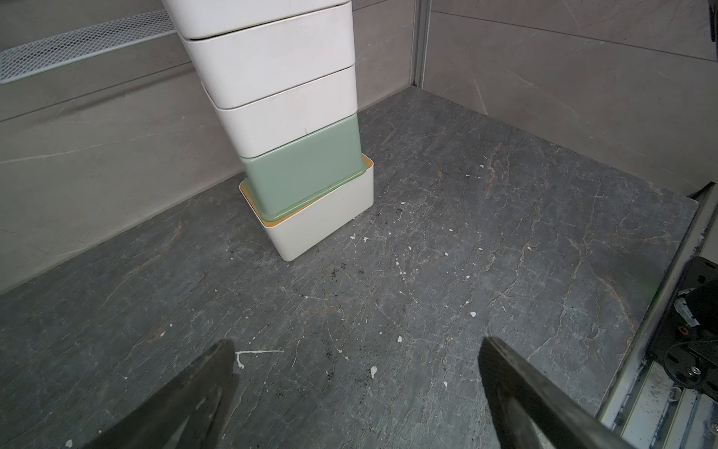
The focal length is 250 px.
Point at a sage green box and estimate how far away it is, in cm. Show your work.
Pixel: (307, 174)
Opposite edges: (250, 192), (361, 149)
Span in the image = sqrt((361 - 250)^2 + (192 - 149)^2) = 119 px
True span: about 17.6 cm
Distance from the camera = focal length * true span / span in the image = 250 * 17.6 / 119 = 37.0 cm
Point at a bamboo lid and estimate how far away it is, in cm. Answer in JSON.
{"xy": [275, 223], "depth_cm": 37.4}
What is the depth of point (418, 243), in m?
0.443
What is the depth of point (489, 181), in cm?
52.7
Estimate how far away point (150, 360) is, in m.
0.357
